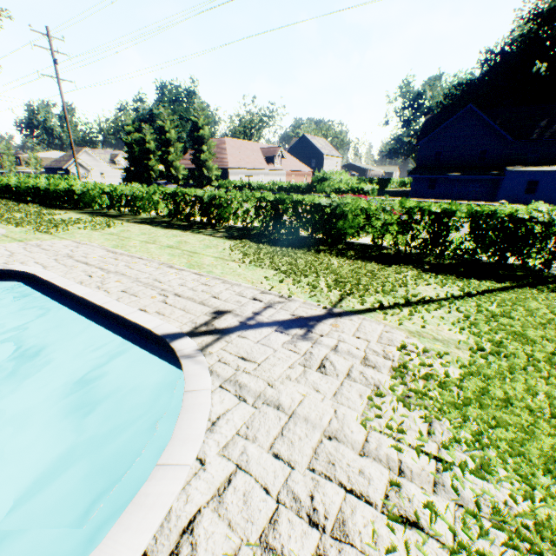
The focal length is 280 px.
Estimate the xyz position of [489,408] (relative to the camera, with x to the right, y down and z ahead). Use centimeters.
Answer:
(241, 149, 317)

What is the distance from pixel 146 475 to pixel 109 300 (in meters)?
3.55

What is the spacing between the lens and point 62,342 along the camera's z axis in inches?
304

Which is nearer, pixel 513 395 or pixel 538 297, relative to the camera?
pixel 513 395

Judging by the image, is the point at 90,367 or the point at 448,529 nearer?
the point at 448,529

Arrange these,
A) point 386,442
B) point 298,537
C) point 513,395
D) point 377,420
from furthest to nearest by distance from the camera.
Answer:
point 513,395 → point 377,420 → point 386,442 → point 298,537

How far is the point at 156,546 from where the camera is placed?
79.3 inches

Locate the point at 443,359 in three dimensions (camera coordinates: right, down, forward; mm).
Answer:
(2479, 1217, 4164)

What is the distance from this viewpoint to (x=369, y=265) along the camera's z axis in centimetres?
835

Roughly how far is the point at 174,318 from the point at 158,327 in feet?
1.36

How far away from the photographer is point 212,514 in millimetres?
2209

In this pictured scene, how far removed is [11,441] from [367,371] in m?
7.65

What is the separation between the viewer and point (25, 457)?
18.6ft

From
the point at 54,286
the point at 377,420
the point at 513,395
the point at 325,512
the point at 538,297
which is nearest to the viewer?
the point at 325,512

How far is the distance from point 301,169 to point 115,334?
53.3 metres

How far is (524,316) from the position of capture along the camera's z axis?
17.4 feet

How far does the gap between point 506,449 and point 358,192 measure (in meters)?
25.9

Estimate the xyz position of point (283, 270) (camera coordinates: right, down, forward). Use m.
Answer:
(0.16, -0.21, 7.80)

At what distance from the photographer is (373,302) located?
19.4 feet

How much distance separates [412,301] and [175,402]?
5.15 metres

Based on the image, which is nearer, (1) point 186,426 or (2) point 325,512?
(2) point 325,512

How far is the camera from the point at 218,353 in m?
4.21

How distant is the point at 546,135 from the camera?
1256 inches
